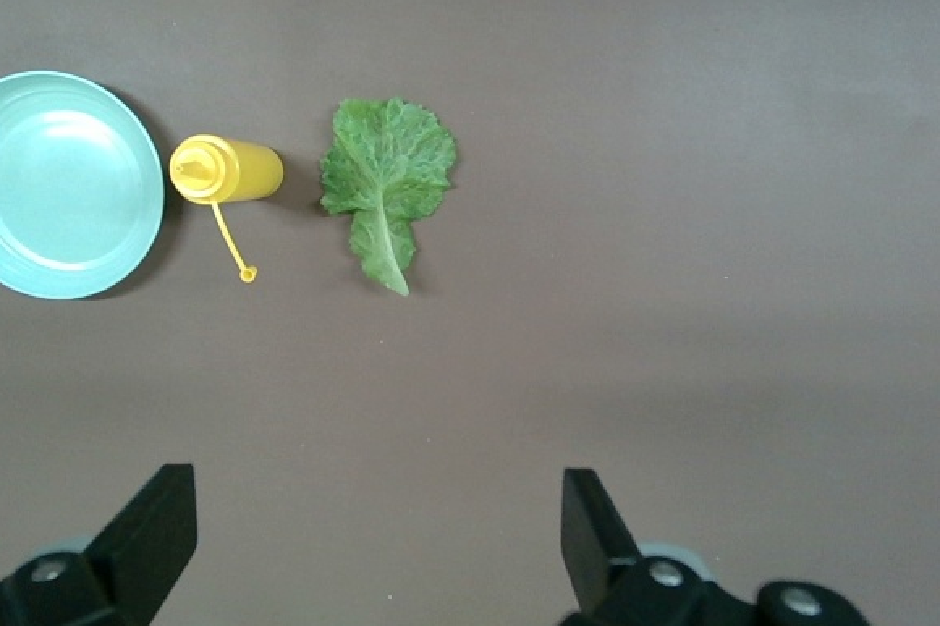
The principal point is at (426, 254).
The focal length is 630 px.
Q1. Please determine the vector pointing from the gripper's fingertips to the yellow bottle, with components in cm along the camera axes (x right, y down, z forward).
A1. (-12.8, -11.6, 25.0)

Q2. What translation, in cm, carries the fingertip point onto the green lettuce leaf? Express it along the camera axes: x right, y down, z forward.
A2. (-1.9, -14.7, 38.0)

